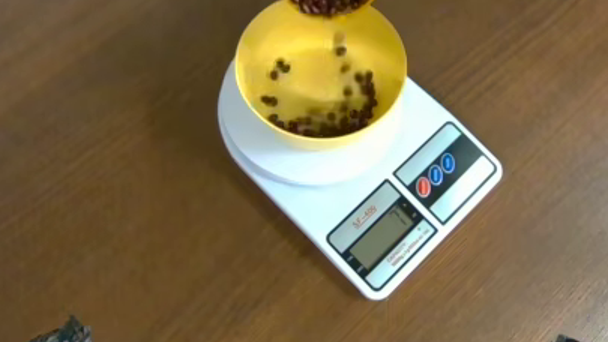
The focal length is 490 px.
> Which is nearer in depth, the white scale @ column 359, row 180 or the point at column 542, row 45?
Options: the point at column 542, row 45 | the white scale @ column 359, row 180
the white scale @ column 359, row 180
> Which is nearest the camera out of the point at column 284, row 284 and the point at column 532, row 86?
Options: the point at column 532, row 86 | the point at column 284, row 284
the point at column 284, row 284
> How far into the scene is the pale yellow bowl @ column 322, row 72, counting from the camera?
Options: 15.2 inches | 4.5 inches | 6.8 inches | 10.1 inches
15.2 inches
> i need the depth for the point at column 541, row 132
Options: 16.2 inches | 66.9 inches | 26.0 inches | 41.7 inches
16.2 inches
> Need depth of the point at column 198, row 333 from the camera.
Options: 14.2 inches | 4.9 inches | 24.2 inches | 8.3 inches
14.2 inches
